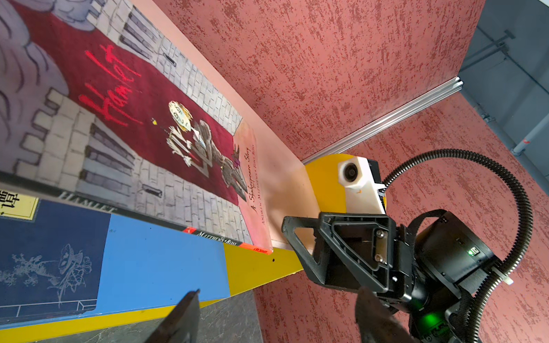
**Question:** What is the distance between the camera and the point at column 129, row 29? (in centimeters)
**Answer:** Looks like 15 cm.

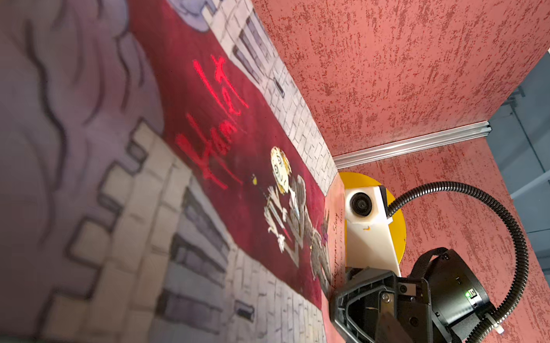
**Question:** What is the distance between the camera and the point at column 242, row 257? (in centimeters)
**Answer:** Looks like 9 cm.

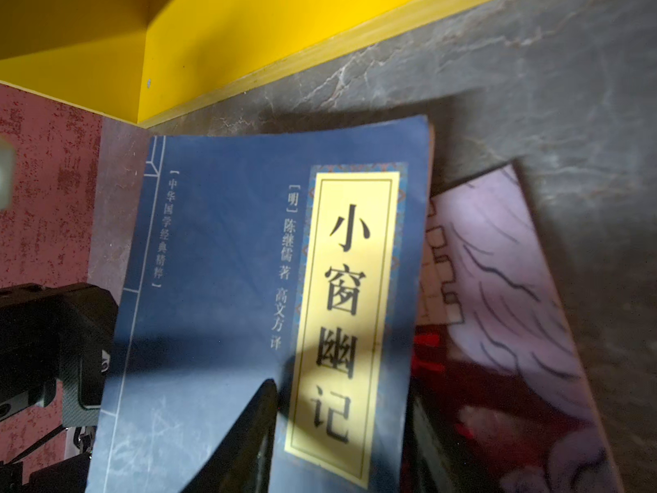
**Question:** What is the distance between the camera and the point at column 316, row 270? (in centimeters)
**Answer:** Looks like 10 cm.

